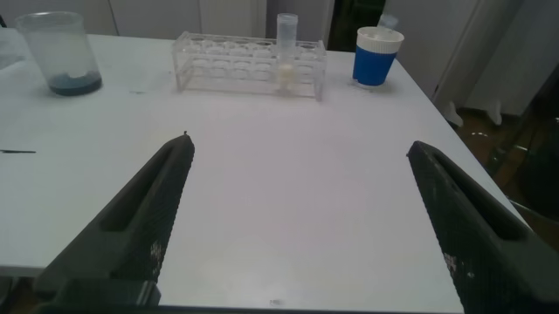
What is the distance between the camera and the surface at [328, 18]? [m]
1.13

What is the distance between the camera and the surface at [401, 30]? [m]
1.43

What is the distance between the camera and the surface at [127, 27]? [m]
1.31

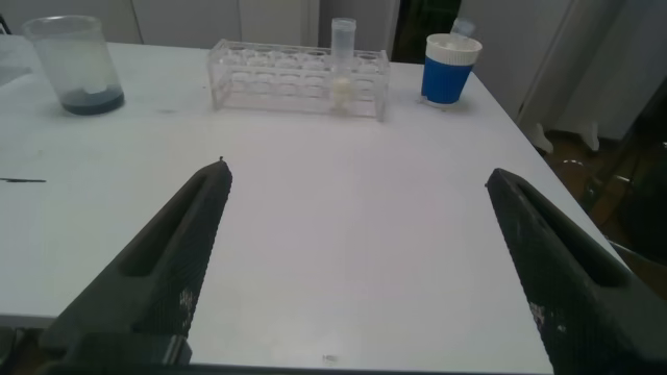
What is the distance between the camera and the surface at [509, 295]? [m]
0.27

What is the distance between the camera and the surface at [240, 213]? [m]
0.32

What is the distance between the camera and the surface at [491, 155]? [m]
0.42

